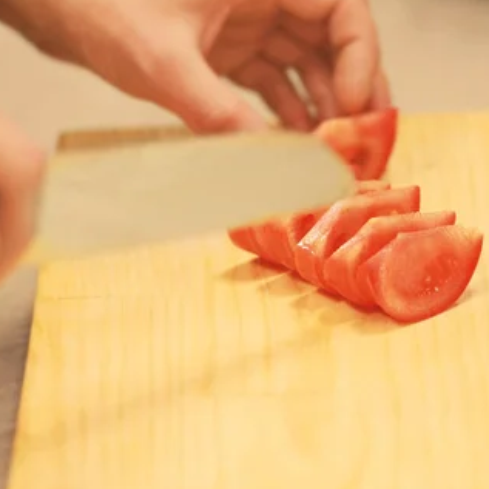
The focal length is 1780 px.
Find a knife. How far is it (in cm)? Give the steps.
Pixel: (178, 188)
Edges: (39, 213), (344, 164)
Span in pixels = √((344 − 39)² + (213 − 164)²) = 309 px
Real span ≈ 15.5 cm
Depth = focal length × real span ÷ span in pixels = 1780 × 15.5 ÷ 309 = 89.3 cm
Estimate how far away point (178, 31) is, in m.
1.091
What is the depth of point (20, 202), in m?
0.820
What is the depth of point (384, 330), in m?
0.984
